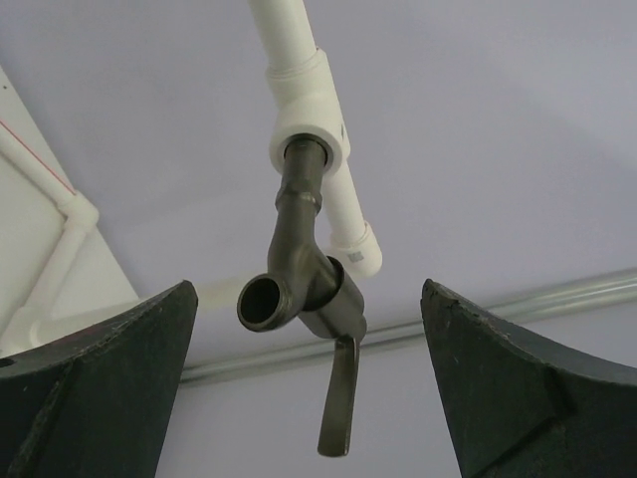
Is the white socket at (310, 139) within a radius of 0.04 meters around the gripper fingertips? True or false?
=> false
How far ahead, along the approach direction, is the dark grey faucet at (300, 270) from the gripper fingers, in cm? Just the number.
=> 0.8
